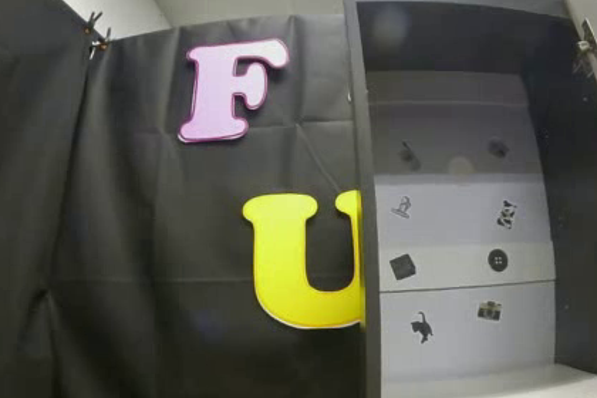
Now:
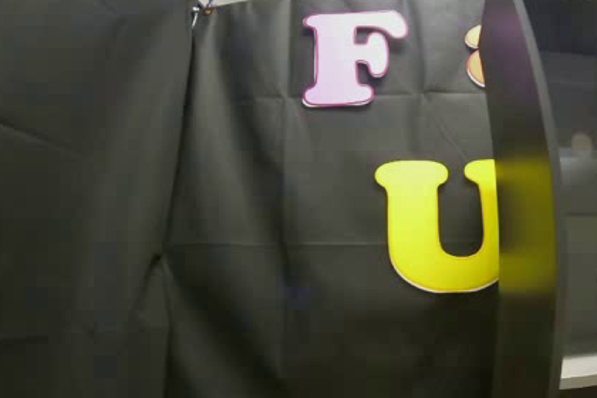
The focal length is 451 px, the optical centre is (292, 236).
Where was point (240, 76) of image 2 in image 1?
[125, 111]
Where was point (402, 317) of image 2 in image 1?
[269, 353]
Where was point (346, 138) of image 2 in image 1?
[218, 172]
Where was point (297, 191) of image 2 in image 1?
[169, 227]
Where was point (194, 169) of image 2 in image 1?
[78, 206]
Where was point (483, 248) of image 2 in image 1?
[353, 281]
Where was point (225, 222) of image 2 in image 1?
[103, 258]
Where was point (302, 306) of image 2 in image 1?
[173, 341]
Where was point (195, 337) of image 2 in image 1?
[79, 371]
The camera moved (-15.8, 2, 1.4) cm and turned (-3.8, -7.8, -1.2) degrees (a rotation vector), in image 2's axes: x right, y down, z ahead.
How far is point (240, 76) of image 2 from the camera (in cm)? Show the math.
Match in image 1: (125, 111)
Lens distortion: too large to triangulate
Depth by eye ≈ 119.6 cm
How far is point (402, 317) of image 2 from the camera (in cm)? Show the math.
Match in image 1: (269, 353)
Lens distortion: too large to triangulate
Depth by eye ≈ 92.5 cm
